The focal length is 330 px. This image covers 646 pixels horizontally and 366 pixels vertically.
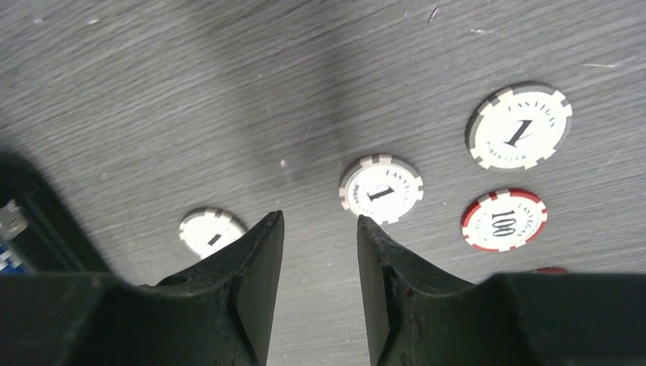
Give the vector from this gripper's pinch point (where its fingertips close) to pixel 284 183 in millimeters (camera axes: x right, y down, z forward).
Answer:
(-17, -17, 13)

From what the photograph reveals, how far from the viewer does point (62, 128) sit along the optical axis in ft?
0.497

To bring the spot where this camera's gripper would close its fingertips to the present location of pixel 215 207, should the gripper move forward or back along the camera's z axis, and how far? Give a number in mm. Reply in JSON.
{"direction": "forward", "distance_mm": 25}

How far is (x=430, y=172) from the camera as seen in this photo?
0.154 m

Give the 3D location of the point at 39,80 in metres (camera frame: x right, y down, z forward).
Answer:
(-0.121, -0.044, 0.139)

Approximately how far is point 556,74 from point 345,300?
0.166m

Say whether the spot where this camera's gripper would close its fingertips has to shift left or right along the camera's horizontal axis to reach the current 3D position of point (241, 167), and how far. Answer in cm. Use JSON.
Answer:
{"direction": "left", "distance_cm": 3.7}

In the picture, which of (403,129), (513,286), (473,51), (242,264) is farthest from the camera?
(403,129)

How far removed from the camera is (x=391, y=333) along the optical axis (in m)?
0.072

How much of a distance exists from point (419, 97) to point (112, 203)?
16.6 cm

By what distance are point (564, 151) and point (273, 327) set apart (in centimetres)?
20.8

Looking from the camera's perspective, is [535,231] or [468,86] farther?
[535,231]

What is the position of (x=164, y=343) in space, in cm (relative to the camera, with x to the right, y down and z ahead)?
(-2.4, 2.4, 4.9)

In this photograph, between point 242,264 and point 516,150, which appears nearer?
point 242,264

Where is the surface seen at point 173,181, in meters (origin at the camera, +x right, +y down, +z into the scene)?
(-0.077, -0.002, 0.166)

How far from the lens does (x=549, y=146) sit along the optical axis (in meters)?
0.139

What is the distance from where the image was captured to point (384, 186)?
0.516 feet

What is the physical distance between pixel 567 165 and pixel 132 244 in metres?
0.233

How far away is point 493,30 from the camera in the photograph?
11.7 centimetres

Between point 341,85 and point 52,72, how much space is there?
12.1 cm

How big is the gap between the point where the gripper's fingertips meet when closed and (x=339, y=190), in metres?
0.021

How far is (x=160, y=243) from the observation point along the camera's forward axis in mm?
194

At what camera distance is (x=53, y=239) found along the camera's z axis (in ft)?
0.555

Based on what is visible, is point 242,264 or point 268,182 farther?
point 268,182

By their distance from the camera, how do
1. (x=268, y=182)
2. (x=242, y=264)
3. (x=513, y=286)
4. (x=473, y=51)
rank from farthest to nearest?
(x=268, y=182) > (x=473, y=51) > (x=242, y=264) > (x=513, y=286)

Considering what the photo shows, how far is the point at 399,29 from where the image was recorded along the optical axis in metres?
0.119

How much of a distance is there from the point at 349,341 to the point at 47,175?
216 mm
